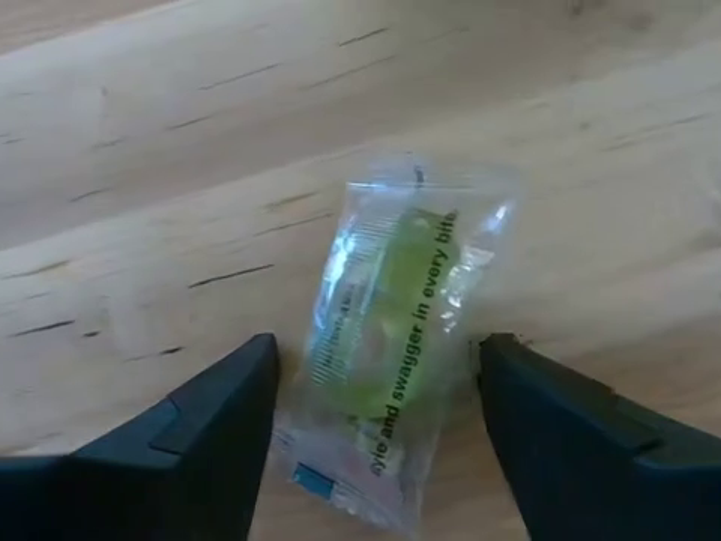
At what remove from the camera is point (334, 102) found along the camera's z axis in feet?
0.35

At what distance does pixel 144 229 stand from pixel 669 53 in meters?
0.12

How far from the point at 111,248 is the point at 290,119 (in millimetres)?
49

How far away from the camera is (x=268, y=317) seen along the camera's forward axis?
0.11 metres

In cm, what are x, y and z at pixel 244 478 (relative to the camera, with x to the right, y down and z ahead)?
(-1.9, 3.4, 7.9)

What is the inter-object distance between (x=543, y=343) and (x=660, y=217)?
0.04m

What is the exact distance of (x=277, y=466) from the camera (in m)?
0.11

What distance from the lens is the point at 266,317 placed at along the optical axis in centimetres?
10.7

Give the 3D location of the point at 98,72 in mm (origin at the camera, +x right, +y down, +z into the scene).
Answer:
(-59, -44, 106)

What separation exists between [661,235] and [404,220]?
57mm

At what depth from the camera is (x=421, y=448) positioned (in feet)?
0.34

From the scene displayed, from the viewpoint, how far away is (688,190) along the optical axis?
10.9 cm

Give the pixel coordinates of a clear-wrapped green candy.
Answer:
(395, 293)

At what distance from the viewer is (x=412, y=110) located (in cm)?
10.7

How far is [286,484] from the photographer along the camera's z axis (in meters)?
0.11
